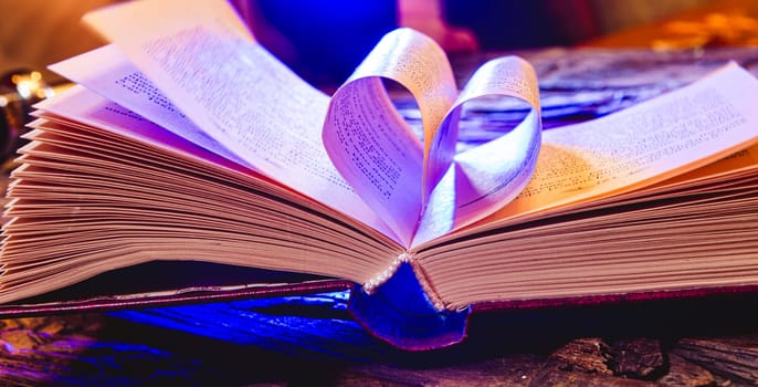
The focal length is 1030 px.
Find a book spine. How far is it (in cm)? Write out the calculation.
Position in the image: (407, 312)
Edge pixels: (351, 291), (465, 335)
Span in pixels = √((465 − 351)² + (335 − 291)²) = 122 px
Real span ≈ 4.0 cm
Depth = focal length × real span ÷ span in pixels = 1030 × 4.0 ÷ 122 = 33.8 cm
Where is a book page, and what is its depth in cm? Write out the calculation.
Position in the image: (165, 138)
Edge pixels: (49, 98), (390, 231)
Span in pixels = √((390 − 49)² + (231 − 98)²) = 366 px
Real span ≈ 11.7 cm
Depth = focal length × real span ÷ span in pixels = 1030 × 11.7 ÷ 366 = 32.9 cm
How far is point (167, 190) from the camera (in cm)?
33.0
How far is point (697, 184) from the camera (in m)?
0.315
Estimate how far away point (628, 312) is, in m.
0.335
